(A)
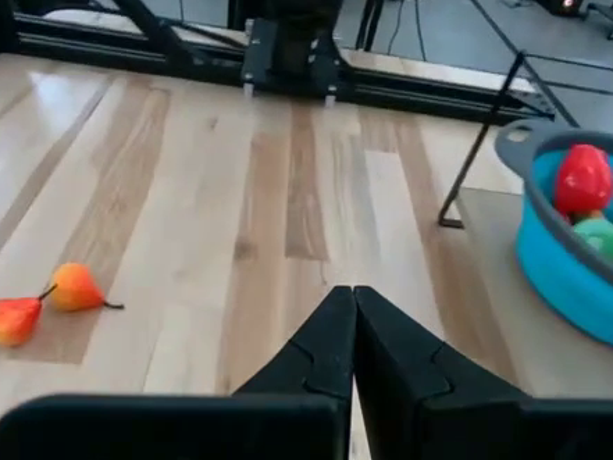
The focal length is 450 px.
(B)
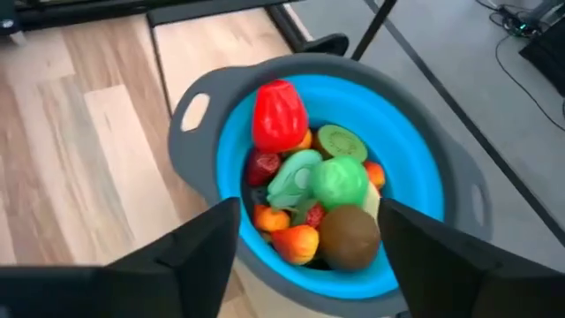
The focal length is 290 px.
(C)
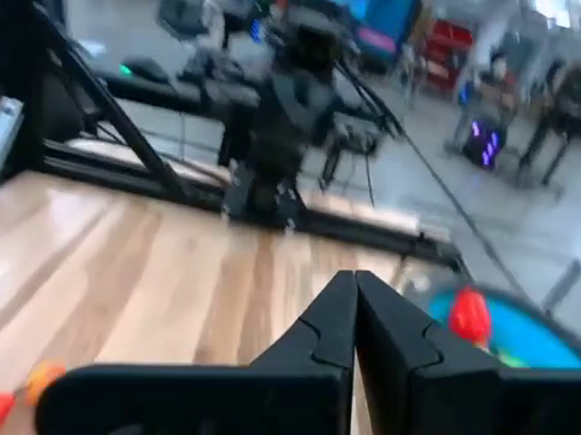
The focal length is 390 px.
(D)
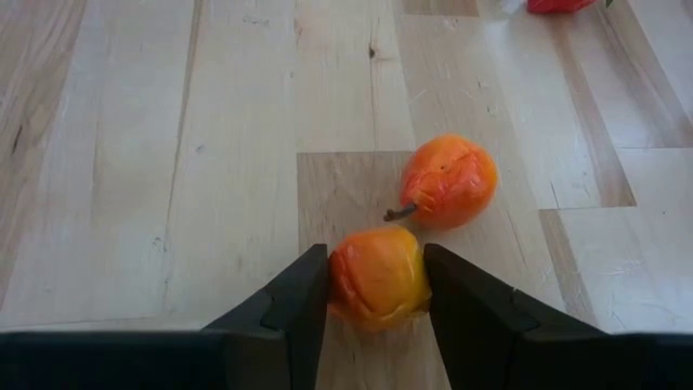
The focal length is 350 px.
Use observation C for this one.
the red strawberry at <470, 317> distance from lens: 40 cm
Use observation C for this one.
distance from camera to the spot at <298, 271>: 58 cm
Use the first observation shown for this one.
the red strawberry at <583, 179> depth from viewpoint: 36 cm
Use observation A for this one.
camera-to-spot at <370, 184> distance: 49 cm
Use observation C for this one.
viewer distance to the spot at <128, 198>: 64 cm
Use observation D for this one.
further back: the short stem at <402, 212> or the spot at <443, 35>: The spot at <443, 35>
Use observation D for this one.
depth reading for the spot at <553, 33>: 17 cm
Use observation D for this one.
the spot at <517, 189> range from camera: 14 cm
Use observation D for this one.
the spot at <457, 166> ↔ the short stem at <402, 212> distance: 2 cm
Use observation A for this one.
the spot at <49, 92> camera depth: 51 cm
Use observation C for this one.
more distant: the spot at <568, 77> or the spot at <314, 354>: The spot at <568, 77>
